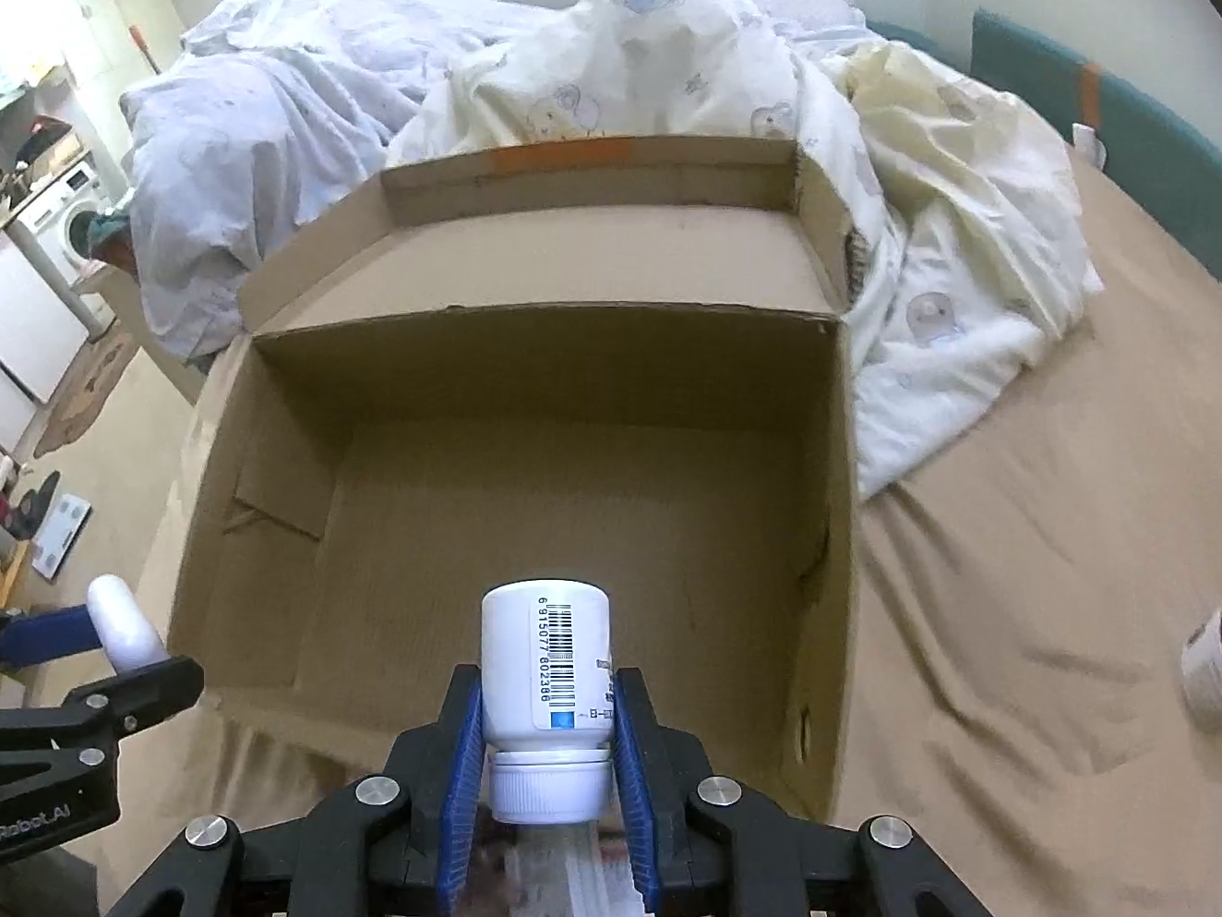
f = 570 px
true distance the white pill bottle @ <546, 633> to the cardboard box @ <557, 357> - 0.17 m.
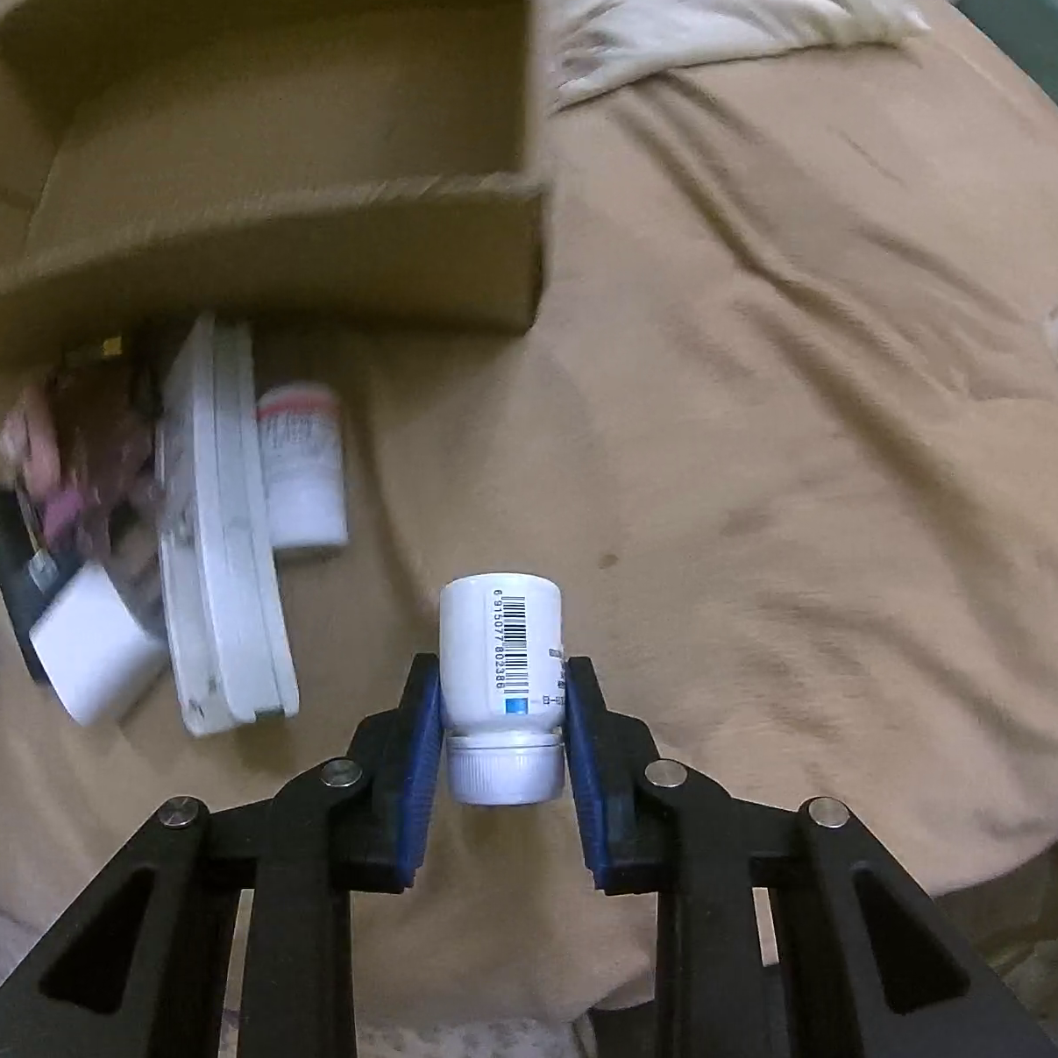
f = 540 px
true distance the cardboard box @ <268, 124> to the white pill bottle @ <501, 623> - 0.23 m.
